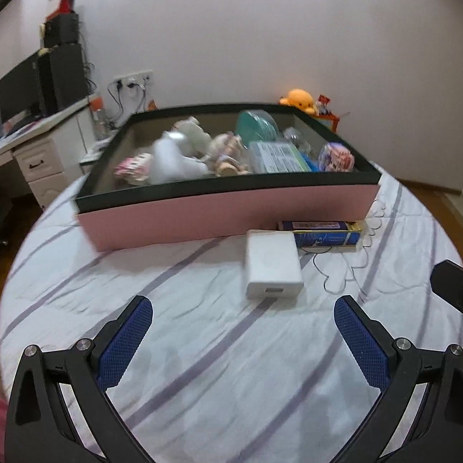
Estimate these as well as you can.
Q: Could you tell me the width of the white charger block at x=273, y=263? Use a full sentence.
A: To grasp the white charger block at x=273, y=263, the gripper must open about 3.9 cm.
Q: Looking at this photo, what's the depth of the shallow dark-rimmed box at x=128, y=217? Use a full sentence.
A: The shallow dark-rimmed box at x=128, y=217 is at a depth of 15.7 cm.
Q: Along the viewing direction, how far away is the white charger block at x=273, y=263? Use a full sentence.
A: The white charger block at x=273, y=263 is at a depth of 15.4 cm.
